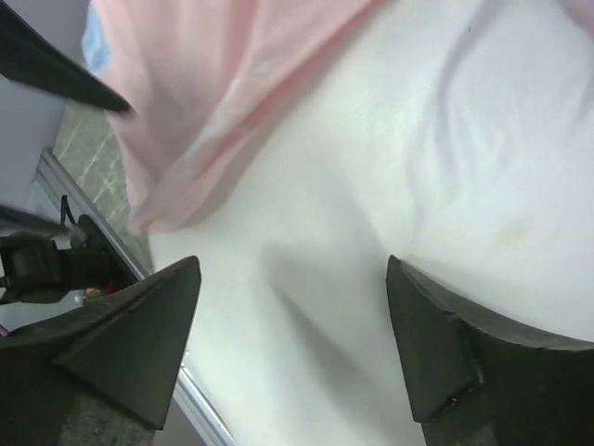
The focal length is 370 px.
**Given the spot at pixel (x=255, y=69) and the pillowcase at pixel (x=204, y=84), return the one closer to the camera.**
spot at pixel (x=255, y=69)

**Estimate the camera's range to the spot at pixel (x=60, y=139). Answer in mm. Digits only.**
664

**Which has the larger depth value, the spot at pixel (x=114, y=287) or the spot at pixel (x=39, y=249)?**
spot at pixel (x=114, y=287)

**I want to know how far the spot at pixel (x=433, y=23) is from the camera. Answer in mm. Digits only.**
132

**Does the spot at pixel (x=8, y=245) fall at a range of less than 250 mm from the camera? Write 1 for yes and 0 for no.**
0

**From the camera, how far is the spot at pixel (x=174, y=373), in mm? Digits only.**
123

